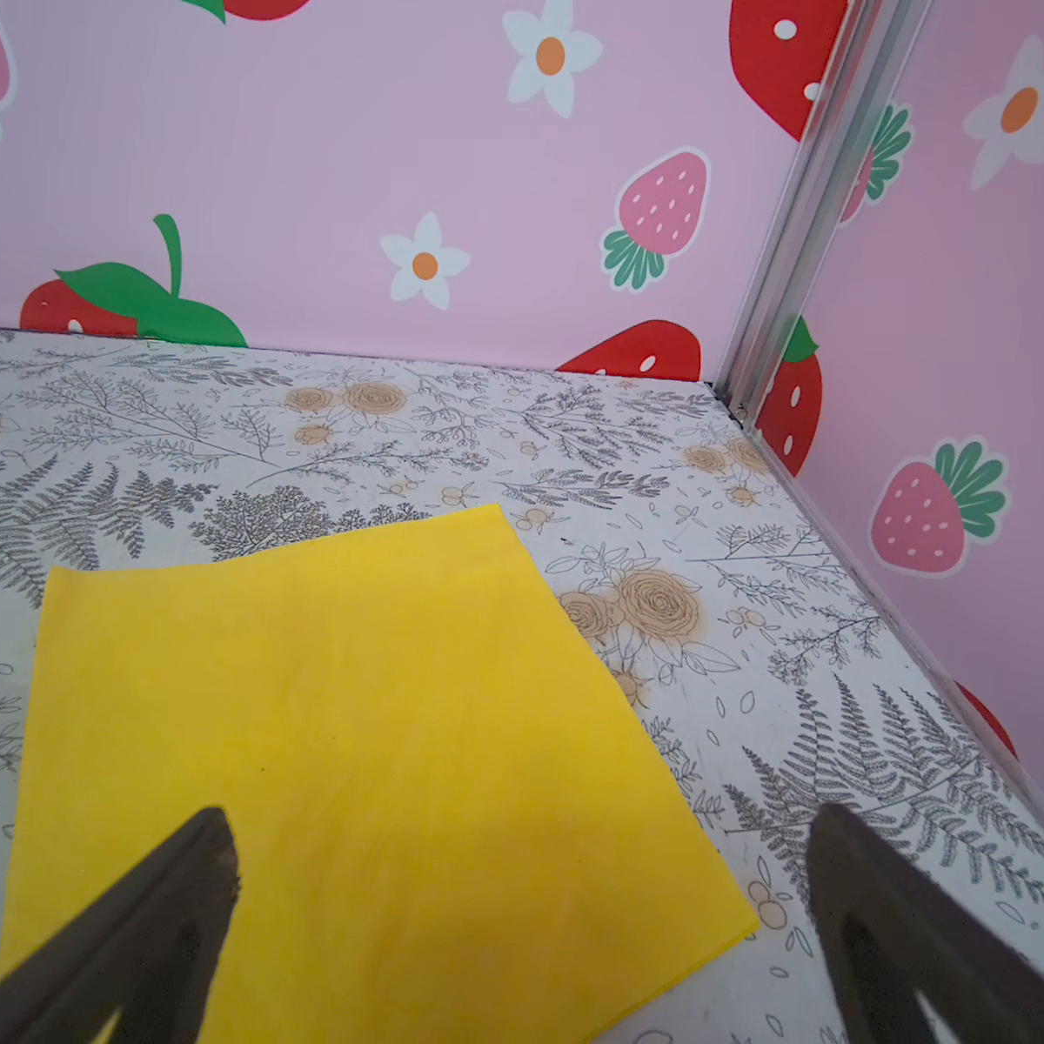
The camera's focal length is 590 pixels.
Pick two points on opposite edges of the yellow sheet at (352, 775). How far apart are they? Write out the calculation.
True span: about 21.3 cm
Edges: (21, 775), (670, 775)
Span in pixels = 670 - 21 = 649 px
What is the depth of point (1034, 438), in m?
0.284
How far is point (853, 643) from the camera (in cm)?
28.2
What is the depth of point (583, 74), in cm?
38.2
